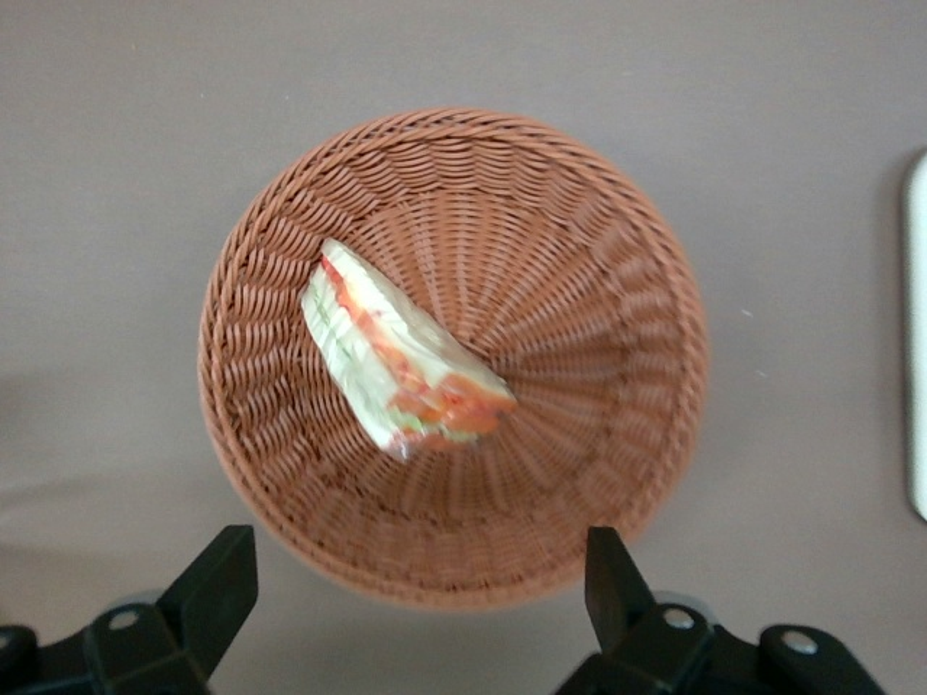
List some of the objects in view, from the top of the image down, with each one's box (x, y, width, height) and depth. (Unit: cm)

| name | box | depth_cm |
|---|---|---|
| brown wicker basket | [198, 109, 509, 499] | 35.4 |
| wrapped sandwich | [301, 240, 215, 218] | 25.5 |

